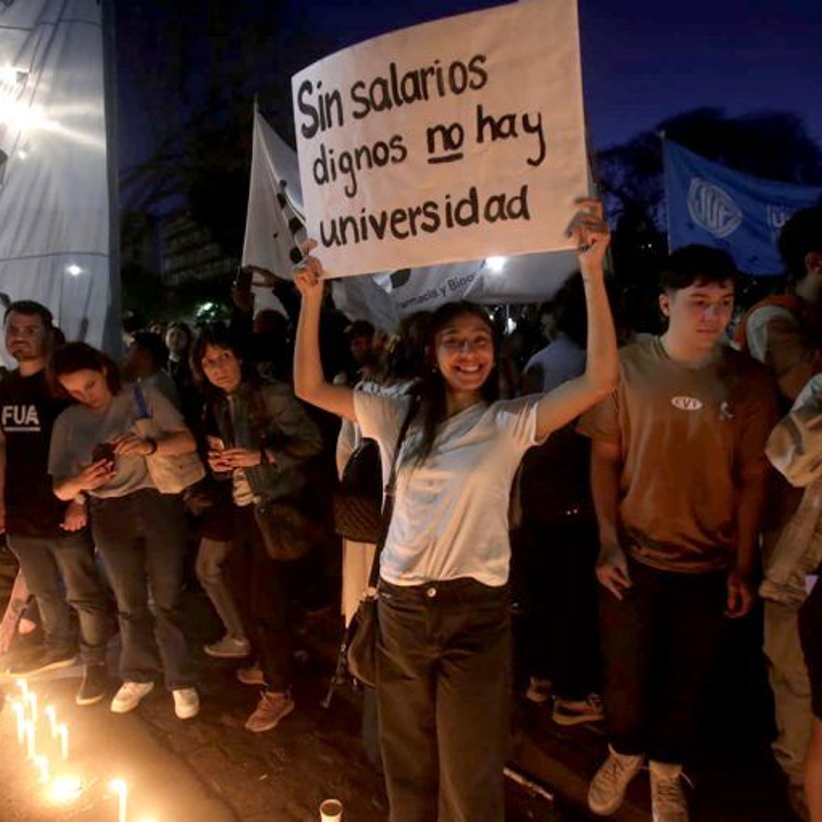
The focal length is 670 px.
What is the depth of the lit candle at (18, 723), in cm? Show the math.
Opposite edges: (18, 700), (22, 745)
Actual span ≈ 26.5 cm
Apparent span = √((22 - 18)² + (745 - 700)²) = 45 px
Distance from the camera = focal length × actual span / apparent span = 670 × 26.5 / 45 = 394.6 cm
